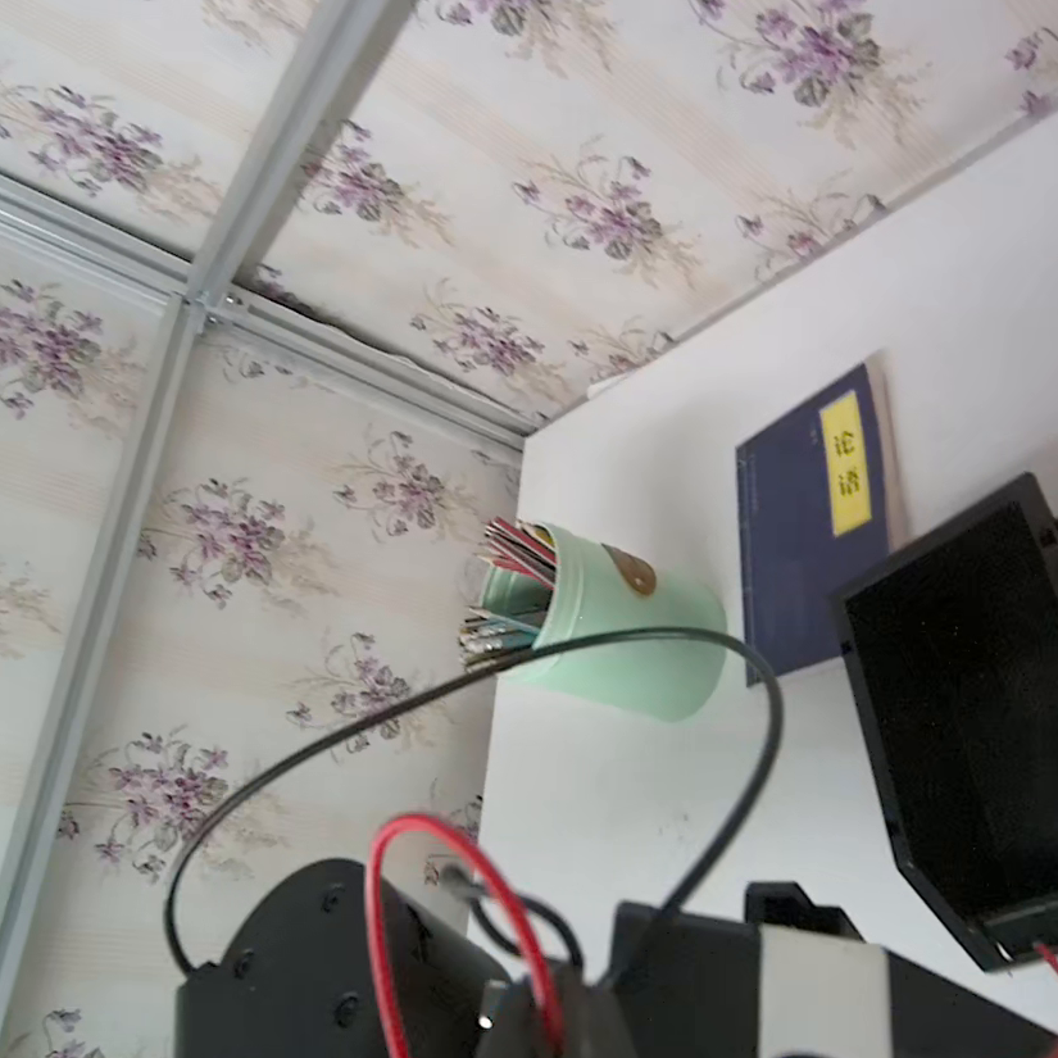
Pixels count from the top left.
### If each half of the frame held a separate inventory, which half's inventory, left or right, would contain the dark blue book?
right

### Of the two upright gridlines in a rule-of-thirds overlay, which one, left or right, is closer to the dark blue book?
right

